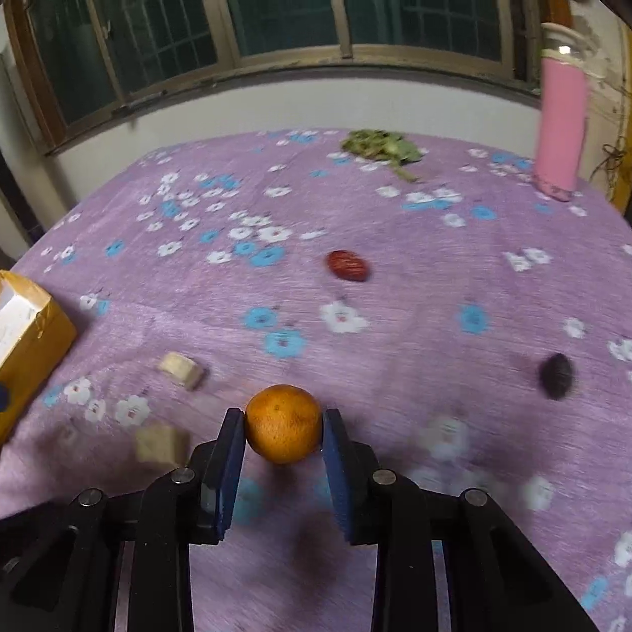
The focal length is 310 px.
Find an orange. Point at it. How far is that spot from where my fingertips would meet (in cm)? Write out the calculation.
Where the fingertips would meet: pixel (282, 422), depth: about 12.9 cm
Orange: pixel (283, 416), depth: about 10.5 cm
Ahead = object depth - fingertip depth = 10.5 - 12.9 = -2.4 cm
Right of the fingertips: about 0.0 cm
Down from the fingertips: about -0.9 cm
Total distance = sqrt(ahead^2 + right^2 + down^2) = sqrt((-2.4)^2 + 0.0^2 + (-0.9)^2) = 2.6 cm
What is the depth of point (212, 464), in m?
0.079
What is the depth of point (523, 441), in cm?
11.1
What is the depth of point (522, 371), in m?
0.134
